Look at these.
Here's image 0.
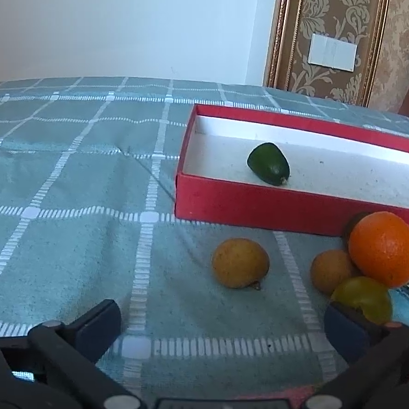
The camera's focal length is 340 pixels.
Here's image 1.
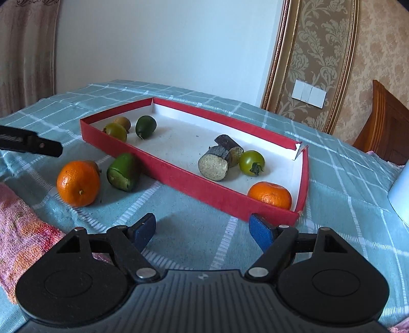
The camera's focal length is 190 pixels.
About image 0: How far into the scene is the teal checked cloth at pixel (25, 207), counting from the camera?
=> 0.222 m
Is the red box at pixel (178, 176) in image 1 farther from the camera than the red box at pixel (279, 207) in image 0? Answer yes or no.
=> No
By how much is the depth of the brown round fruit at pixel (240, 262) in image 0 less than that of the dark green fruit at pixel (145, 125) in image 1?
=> 0.099 m
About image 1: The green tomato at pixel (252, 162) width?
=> 0.033 m
